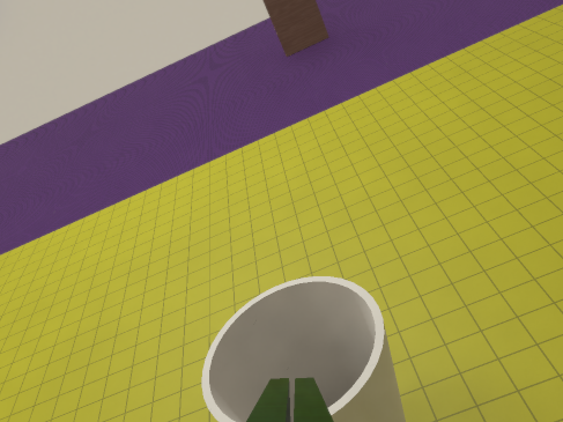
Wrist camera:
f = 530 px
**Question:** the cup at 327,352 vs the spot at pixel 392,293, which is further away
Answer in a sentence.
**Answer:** Of the pair the cup at 327,352 and the spot at pixel 392,293, the one farther out is the spot at pixel 392,293.

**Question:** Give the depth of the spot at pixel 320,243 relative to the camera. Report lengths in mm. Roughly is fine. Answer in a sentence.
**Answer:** The spot at pixel 320,243 is at a depth of 356 millimeters.

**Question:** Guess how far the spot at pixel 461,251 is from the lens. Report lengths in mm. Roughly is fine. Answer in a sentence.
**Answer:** The depth at the spot at pixel 461,251 is 297 millimeters.

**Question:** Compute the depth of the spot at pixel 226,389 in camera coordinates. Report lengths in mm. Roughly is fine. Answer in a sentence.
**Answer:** Relative to the camera, the spot at pixel 226,389 sits at a depth of 197 millimeters.

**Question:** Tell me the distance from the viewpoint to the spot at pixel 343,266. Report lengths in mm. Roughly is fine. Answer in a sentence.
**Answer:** Seen from the camera, the spot at pixel 343,266 lies at a depth of 328 millimeters.

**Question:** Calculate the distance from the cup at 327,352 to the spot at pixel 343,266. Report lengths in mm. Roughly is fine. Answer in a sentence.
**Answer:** Measured in 3D, the distance from the cup at 327,352 to the spot at pixel 343,266 is 106 millimeters.

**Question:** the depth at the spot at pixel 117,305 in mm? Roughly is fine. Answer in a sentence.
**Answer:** From where the picture was taken, the spot at pixel 117,305 is about 396 millimeters away.

